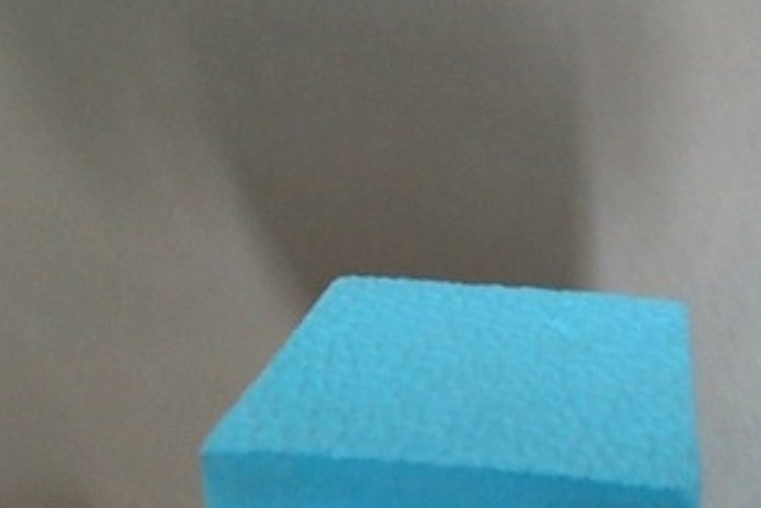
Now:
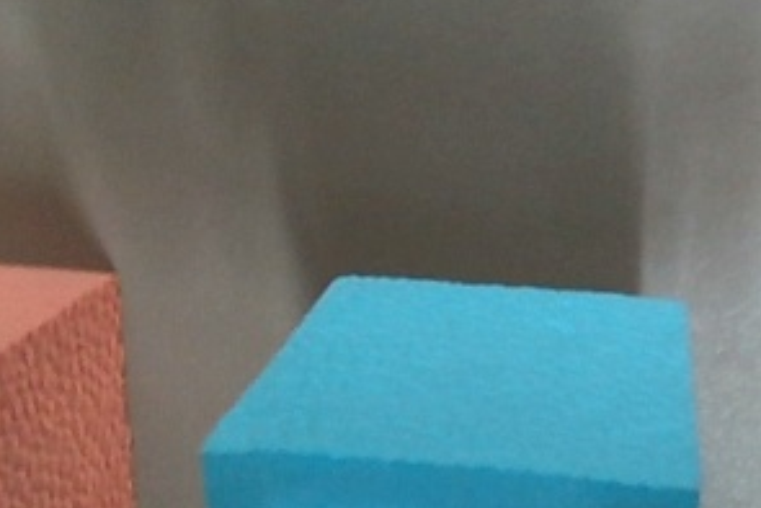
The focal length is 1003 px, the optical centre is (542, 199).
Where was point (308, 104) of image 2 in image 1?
hidden
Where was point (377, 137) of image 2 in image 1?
hidden
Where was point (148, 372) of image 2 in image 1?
out of view
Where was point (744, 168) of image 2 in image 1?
hidden
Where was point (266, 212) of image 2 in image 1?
out of view
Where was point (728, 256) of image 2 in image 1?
out of view
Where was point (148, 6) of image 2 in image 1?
[162, 415]
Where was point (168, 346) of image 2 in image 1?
out of view
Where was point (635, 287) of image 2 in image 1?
out of view
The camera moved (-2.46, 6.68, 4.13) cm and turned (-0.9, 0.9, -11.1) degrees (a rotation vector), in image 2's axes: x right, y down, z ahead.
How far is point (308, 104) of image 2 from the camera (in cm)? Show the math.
Match in image 1: hidden, so can't triangulate
Depth ≈ 19.7 cm
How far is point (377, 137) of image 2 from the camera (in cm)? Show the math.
Match in image 1: hidden, so can't triangulate
Depth ≈ 19.8 cm
